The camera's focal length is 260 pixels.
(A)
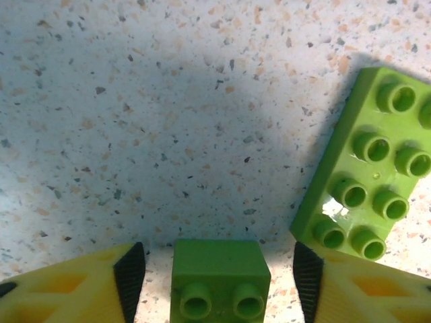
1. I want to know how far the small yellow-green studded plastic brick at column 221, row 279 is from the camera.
around 3.2 inches
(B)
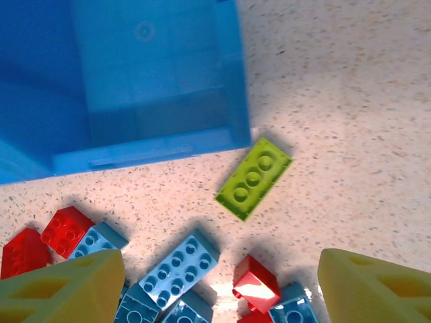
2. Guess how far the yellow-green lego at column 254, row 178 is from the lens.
around 8.5 inches
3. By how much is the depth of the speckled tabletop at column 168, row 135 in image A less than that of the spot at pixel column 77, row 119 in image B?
5.1 inches
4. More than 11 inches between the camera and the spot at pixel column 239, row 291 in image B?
no
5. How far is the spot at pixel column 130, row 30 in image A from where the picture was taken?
around 3.0 inches
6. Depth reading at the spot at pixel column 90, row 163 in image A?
around 3.4 inches
